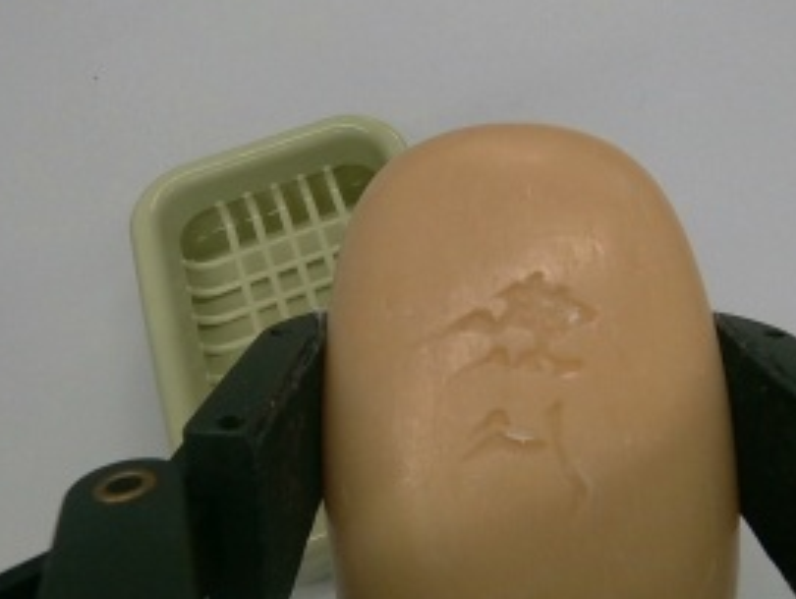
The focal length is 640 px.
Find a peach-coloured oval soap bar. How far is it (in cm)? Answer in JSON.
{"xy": [532, 494], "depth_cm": 7.2}
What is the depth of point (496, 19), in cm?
25.8
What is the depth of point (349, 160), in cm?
20.0
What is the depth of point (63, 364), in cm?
20.0
